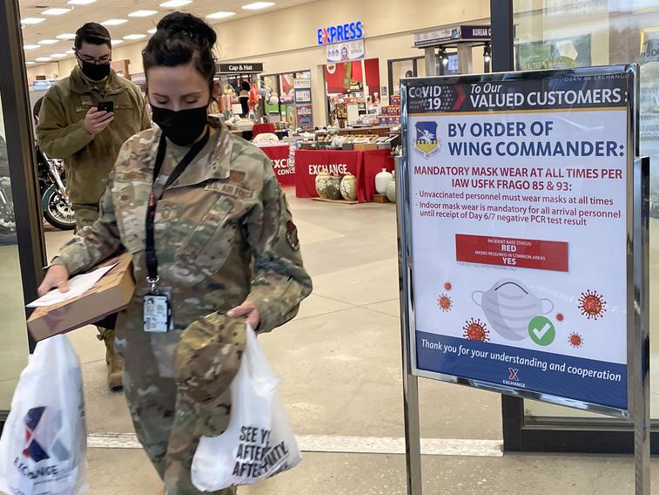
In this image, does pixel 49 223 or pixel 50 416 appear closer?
pixel 50 416

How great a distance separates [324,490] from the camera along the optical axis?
260 cm

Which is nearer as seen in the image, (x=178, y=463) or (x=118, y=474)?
(x=178, y=463)

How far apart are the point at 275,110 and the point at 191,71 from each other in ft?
50.3

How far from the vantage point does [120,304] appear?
59.9 inches

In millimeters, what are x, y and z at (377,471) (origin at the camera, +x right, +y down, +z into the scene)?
(172, 803, 2714)

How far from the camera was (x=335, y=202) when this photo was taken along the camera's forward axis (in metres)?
9.73

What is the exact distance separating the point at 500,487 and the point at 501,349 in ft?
3.07

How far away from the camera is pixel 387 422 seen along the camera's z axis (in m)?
3.14

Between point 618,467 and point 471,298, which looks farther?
point 618,467

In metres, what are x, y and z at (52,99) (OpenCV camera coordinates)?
(-1.22, -0.65, 3.33)

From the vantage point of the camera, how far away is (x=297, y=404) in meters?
3.40

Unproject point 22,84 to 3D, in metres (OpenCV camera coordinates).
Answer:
(-1.23, -0.65, 3.01)

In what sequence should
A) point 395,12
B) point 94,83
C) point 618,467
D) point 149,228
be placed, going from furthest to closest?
point 395,12
point 94,83
point 618,467
point 149,228

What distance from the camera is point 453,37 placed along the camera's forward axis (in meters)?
9.56

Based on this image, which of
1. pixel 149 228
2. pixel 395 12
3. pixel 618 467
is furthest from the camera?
pixel 395 12

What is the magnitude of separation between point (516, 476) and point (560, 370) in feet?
3.31

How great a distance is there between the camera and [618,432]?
271cm

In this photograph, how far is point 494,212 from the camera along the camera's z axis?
177 cm

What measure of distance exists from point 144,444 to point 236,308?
1.50ft

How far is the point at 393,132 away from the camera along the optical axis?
11.5 meters

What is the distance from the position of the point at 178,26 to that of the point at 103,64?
1870mm

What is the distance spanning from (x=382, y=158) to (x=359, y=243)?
265 centimetres
